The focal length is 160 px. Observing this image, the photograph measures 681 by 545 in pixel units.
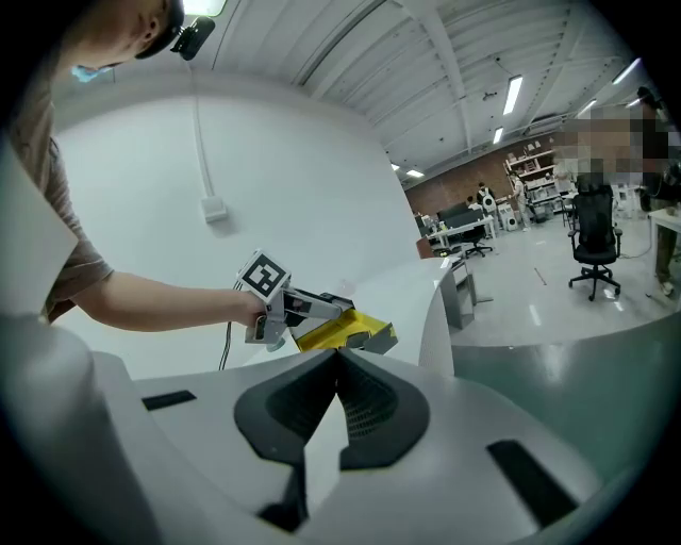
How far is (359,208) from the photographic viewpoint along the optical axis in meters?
1.16

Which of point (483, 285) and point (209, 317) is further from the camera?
point (483, 285)

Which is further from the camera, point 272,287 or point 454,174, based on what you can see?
point 454,174

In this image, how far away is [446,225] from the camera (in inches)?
126.19

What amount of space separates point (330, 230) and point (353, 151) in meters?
0.96

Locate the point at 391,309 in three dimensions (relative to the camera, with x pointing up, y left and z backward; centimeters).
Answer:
(-12.8, -15.9, -49.7)

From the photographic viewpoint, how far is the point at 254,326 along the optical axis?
0.26 metres

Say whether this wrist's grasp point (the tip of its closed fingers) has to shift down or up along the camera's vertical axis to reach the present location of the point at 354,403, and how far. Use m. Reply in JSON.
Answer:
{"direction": "down", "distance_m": 0.029}

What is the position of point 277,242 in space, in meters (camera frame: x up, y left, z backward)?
(0.127, 0.299, -0.707)

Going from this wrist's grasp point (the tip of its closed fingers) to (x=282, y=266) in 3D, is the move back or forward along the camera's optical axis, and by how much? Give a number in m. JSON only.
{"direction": "forward", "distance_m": 0.147}

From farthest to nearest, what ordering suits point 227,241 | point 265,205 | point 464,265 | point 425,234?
point 425,234 → point 464,265 → point 265,205 → point 227,241

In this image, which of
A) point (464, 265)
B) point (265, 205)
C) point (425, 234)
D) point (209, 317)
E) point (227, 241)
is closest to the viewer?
point (209, 317)

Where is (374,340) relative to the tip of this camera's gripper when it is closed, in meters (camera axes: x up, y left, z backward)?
(-0.093, -0.073, -0.206)

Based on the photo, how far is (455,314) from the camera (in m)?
1.47

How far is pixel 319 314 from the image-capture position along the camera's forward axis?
0.917 feet

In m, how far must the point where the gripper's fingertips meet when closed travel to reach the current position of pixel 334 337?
0.38

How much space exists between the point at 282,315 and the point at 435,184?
6.00m

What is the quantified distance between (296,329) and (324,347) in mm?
95

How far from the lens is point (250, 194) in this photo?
2.142ft

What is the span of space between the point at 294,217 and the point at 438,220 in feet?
12.69

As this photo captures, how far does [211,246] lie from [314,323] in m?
0.50

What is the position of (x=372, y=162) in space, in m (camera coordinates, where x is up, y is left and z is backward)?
(1.129, -0.327, -1.490)

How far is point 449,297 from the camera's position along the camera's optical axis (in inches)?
57.22

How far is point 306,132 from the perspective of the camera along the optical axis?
3.142ft

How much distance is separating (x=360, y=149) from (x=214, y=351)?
6.185 ft

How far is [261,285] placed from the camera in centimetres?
23.7

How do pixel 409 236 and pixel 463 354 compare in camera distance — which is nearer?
pixel 463 354
